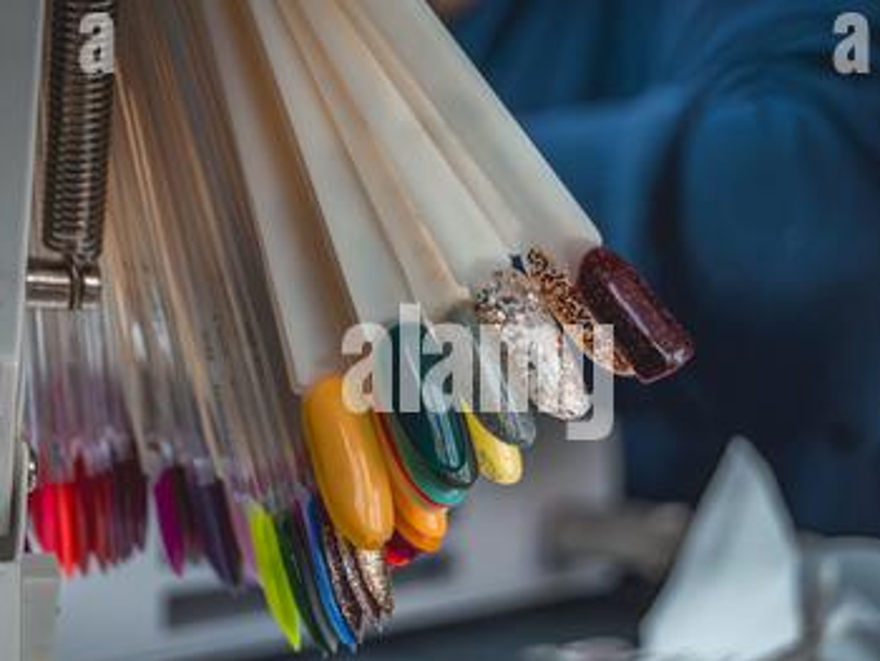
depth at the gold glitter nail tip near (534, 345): 29.4 cm
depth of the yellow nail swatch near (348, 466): 29.9 cm
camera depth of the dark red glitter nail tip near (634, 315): 29.2 cm
